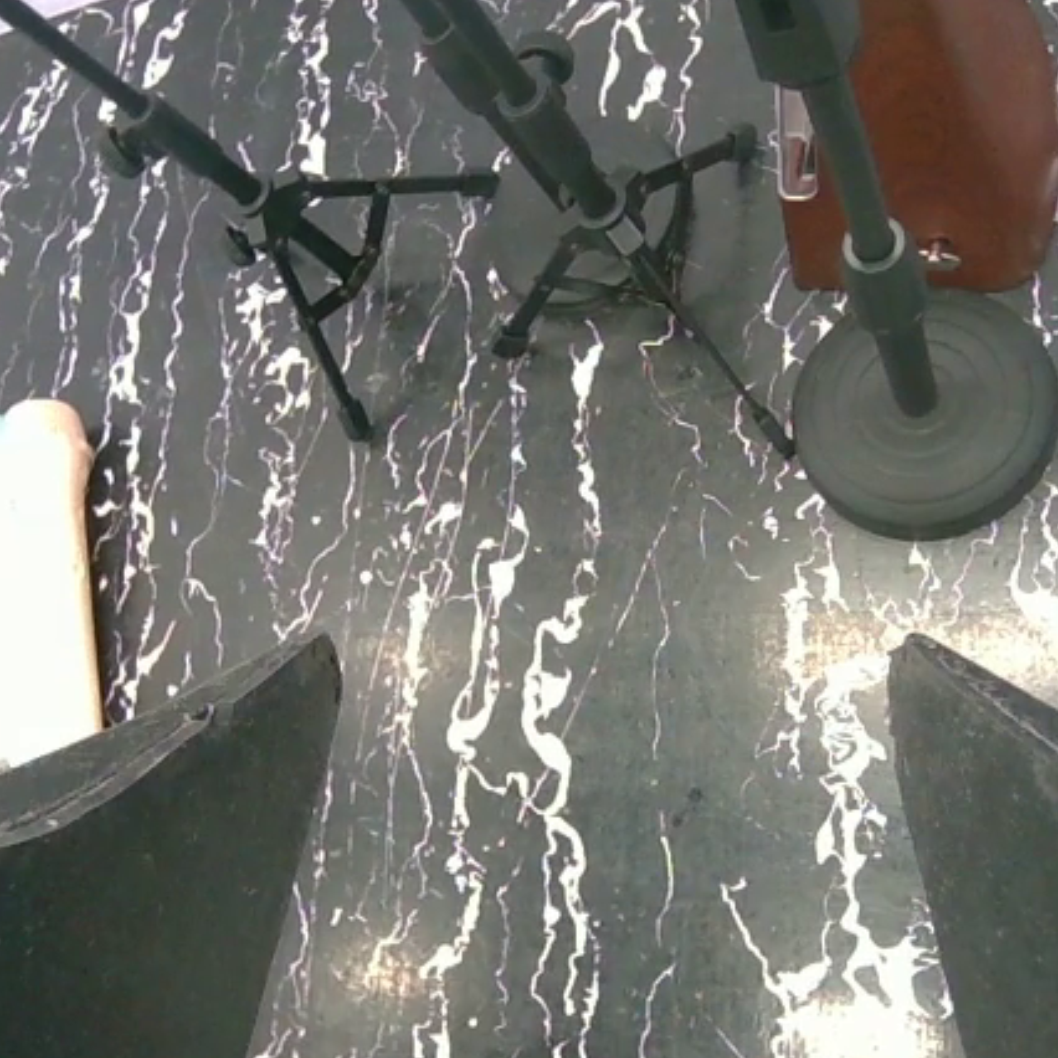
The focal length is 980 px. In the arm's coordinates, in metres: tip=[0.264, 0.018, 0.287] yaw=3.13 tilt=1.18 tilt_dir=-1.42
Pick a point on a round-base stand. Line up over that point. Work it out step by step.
Round-base stand: pixel (927, 420)
Spot straight below the gripper: (867, 755)
Gap right in the image: about 0.036 m
Gap up in the image: about 0.132 m
Image right, in the arm's axes = (cos(yaw), sin(yaw)) = (cos(3.13), sin(3.13)) = (-1.000, 0.012)
Image up, in the arm's axes = (-sin(yaw), cos(yaw)) = (-0.012, -1.000)
Move = gap right * image right + gap up * image up = 0.036 * (-1.000, 0.012) + 0.132 * (-0.012, -1.000) = (-0.038, -0.132) m
Target = tip + move = (0.264, 0.018) + (-0.038, -0.132) = (0.226, -0.114) m
Length of the move = sqrt((-0.038)^2 + (-0.132)^2) = 0.137 m
Lined up before moving (within 0.02 m)? 0.137 >= 0.02, so no
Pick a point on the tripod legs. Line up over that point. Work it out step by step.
Tripod legs: pixel (324, 351)
Spot straight below the gripper: (867, 755)
Gap right in the image: about -0.252 m
Gap up in the image: about 0.206 m
Image right, in the arm's axes = (cos(yaw), sin(yaw)) = (cos(3.13), sin(3.13)) = (-1.000, 0.012)
Image up, in the arm's axes = (-sin(yaw), cos(yaw)) = (-0.012, -1.000)
Move = gap right * image right + gap up * image up = -0.252 * (-1.000, 0.012) + 0.206 * (-0.012, -1.000) = (0.250, -0.209) m
Target = tip + move = (0.264, 0.018) + (0.250, -0.209) = (0.514, -0.191) m
Length of the move = sqrt(0.250^2 + (-0.209)^2) = 0.326 m
Lined up before moving (within 0.02 m)? 0.326 >= 0.02, so no
